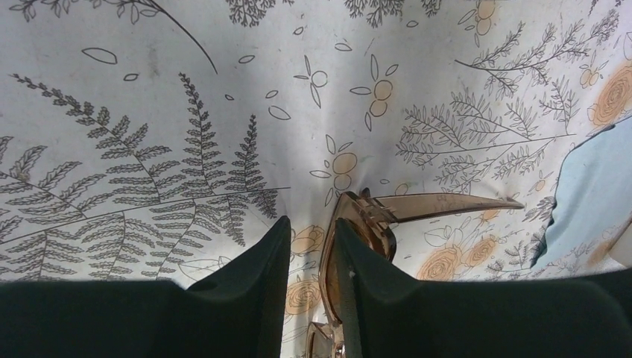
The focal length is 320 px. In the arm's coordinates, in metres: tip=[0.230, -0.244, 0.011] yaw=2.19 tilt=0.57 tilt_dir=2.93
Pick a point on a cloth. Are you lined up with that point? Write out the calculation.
Cloth: pixel (200, 113)
Spot straight below the gripper: (306, 214)
Error right in the picture ≈ -0.041 m
Error up in the picture ≈ 0.055 m
Picture right, in the arm's axes = (cos(yaw), sin(yaw)) = (cos(2.19), sin(2.19)) = (-0.580, 0.814)
Picture up, in the arm's axes = (-sin(yaw), cos(yaw)) = (-0.814, -0.580)
Move = error right * picture right + error up * picture up = -0.041 * (-0.580, 0.814) + 0.055 * (-0.814, -0.580) = (-0.021, -0.065) m
Target = tip + move = (0.230, -0.244) + (-0.021, -0.065) = (0.209, -0.309) m
Distance to move = sqrt((-0.021)^2 + (-0.065)^2) = 0.068 m
Lined up (within 0.02 m)? 0.068 >= 0.02, so no
